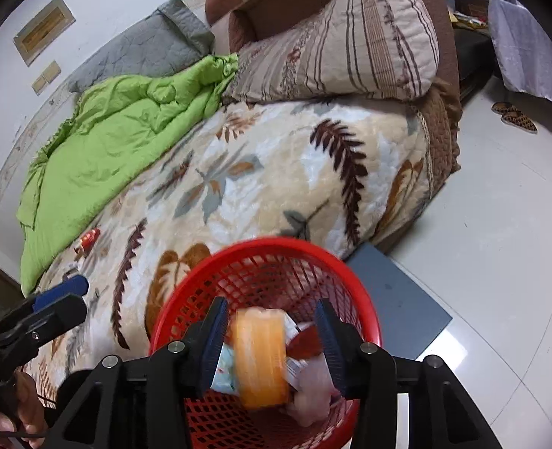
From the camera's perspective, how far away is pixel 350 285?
15.5 cm

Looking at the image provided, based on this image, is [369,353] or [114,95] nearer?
[369,353]

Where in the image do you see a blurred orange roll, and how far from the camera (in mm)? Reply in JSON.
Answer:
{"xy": [261, 359], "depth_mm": 182}

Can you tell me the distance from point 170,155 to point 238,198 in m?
0.418

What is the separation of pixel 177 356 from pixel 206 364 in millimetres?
12

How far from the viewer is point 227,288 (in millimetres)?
244

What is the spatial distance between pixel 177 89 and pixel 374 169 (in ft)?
2.088

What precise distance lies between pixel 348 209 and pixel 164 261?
24.7 centimetres

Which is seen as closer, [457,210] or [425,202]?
[425,202]

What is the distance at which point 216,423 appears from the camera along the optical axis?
0.156 metres

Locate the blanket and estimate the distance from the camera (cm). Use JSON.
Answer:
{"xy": [259, 178], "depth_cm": 29.9}

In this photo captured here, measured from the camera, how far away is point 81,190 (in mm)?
606

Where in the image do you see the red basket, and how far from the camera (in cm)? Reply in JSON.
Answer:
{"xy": [214, 434], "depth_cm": 13.9}

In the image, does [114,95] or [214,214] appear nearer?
[214,214]

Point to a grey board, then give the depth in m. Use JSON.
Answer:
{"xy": [399, 295], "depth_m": 0.293}

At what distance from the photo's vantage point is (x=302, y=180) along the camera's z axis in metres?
0.273

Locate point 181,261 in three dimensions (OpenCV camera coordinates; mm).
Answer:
(-116, 44, 265)

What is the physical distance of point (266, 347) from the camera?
0.187m

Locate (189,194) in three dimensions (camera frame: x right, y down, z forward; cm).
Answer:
(-13.7, -4.9, 34.8)

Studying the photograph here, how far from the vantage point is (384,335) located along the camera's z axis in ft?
0.877

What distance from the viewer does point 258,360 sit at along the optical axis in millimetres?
181
